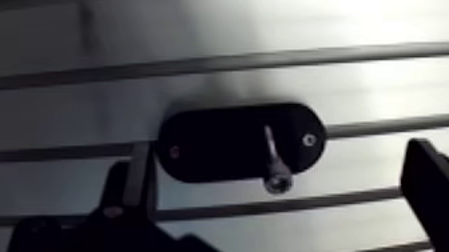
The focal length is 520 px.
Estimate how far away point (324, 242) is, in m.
0.343
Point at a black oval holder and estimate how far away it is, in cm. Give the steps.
Pixel: (237, 142)
Edge pixels: (241, 106), (241, 179)
Size in pixels = 179 - 106 = 73 px
Physical size: about 4.4 cm
Distance from the camera = focal length * physical size / size in pixels = 520 * 4.4 / 73 = 31.3 cm
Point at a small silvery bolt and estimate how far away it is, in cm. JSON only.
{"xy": [275, 163], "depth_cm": 27.6}
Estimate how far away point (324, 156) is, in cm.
32.4
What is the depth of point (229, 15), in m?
0.297
